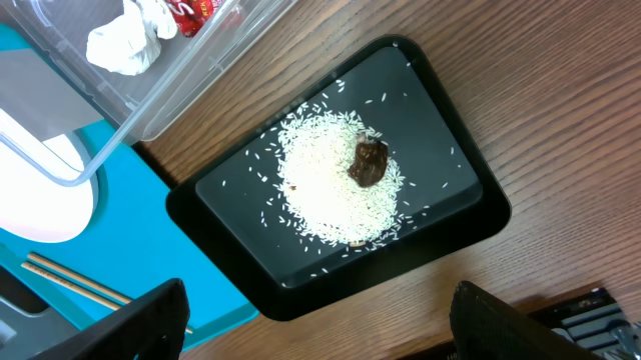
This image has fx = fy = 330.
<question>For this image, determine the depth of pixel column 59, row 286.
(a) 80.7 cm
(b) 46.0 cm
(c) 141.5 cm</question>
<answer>(b)</answer>
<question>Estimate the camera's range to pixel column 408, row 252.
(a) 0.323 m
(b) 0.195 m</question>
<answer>(a)</answer>
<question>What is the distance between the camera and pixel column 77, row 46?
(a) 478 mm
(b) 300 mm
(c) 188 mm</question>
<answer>(b)</answer>
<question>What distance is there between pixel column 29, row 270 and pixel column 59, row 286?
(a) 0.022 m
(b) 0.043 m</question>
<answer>(b)</answer>
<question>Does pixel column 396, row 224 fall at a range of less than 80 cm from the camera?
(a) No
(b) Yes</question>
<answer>(b)</answer>
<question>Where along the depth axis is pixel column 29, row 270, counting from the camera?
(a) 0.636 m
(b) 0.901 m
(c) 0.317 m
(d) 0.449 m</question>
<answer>(d)</answer>
